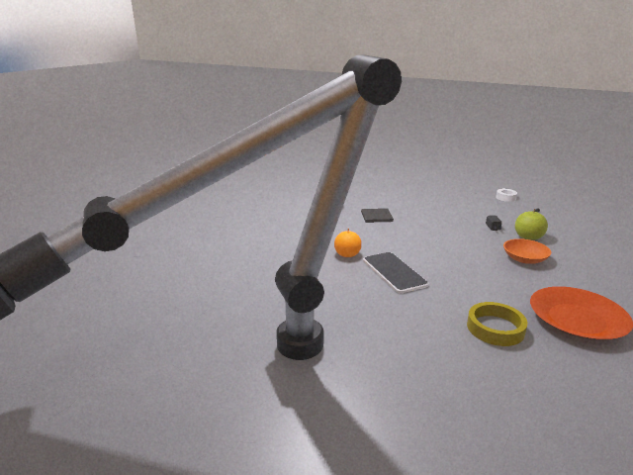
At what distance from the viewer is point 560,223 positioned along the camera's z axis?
1220 mm

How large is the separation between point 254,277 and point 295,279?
29.9 centimetres

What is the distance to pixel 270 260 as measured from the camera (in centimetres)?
104.2

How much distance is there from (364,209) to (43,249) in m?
0.843

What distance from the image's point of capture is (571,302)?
87.9cm

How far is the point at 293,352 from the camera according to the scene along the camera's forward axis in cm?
73.5

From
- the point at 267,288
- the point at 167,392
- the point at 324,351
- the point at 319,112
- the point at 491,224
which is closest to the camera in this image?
the point at 319,112

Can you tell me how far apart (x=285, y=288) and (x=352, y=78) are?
0.308 metres

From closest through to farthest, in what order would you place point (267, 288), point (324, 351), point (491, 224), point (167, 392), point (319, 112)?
point (319, 112) < point (167, 392) < point (324, 351) < point (267, 288) < point (491, 224)

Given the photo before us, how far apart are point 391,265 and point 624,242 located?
0.580 meters

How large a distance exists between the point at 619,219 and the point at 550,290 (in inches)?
20.38

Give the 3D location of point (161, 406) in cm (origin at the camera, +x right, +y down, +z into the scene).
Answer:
(-21.5, 23.4, 65.9)

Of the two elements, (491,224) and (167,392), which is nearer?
(167,392)

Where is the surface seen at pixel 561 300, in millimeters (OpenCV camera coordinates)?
(456, 117, 882)

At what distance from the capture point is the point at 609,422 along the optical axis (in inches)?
24.85

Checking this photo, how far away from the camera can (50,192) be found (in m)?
1.439

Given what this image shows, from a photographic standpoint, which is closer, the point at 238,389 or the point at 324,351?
the point at 238,389

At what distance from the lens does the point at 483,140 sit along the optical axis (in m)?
2.004

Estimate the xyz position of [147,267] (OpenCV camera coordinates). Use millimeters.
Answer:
(-361, 65, 1015)

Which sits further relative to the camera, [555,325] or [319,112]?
[555,325]

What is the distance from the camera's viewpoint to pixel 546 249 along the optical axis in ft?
3.405

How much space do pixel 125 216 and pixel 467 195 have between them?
104.7 centimetres

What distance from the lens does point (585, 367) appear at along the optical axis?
2.386 feet
